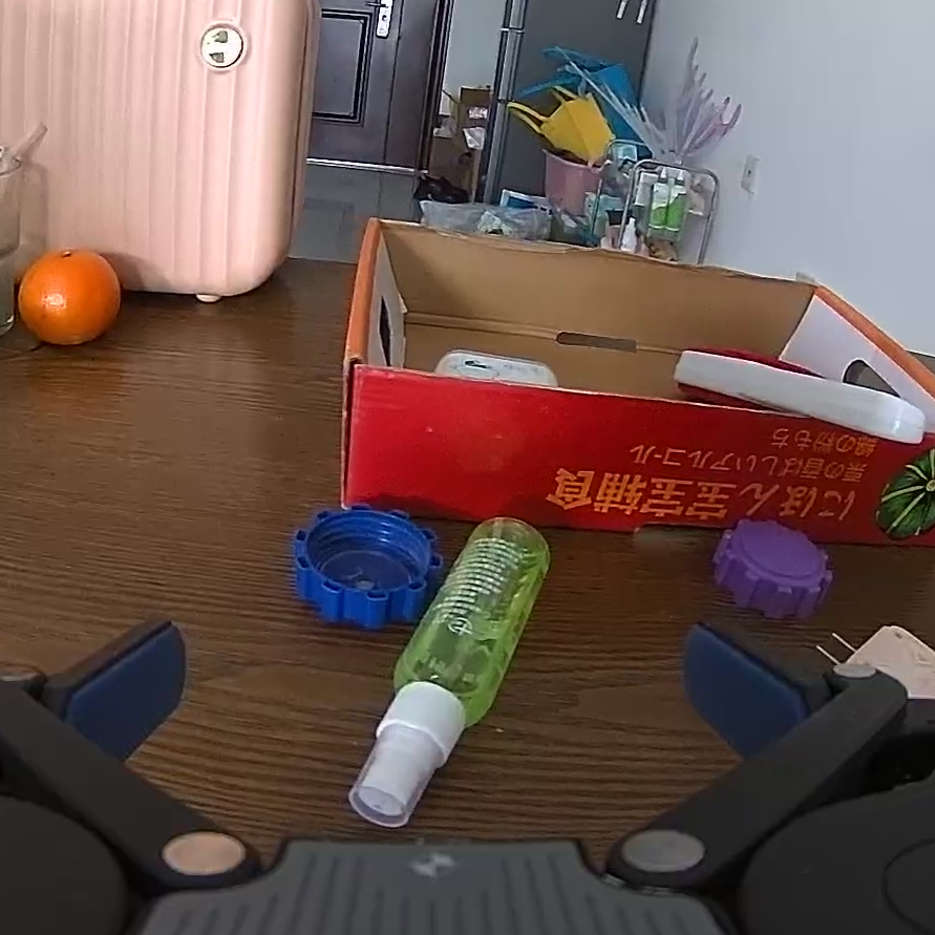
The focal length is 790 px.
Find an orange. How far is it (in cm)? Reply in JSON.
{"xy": [70, 290], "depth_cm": 41.4}
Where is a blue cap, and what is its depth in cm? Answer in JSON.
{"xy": [379, 555], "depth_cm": 30.1}
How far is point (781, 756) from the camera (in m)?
0.074
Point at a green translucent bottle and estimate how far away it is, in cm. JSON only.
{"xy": [449, 674], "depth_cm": 22.5}
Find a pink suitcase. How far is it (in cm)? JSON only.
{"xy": [164, 58], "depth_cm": 41.6}
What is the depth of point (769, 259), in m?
1.651
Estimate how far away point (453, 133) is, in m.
4.055
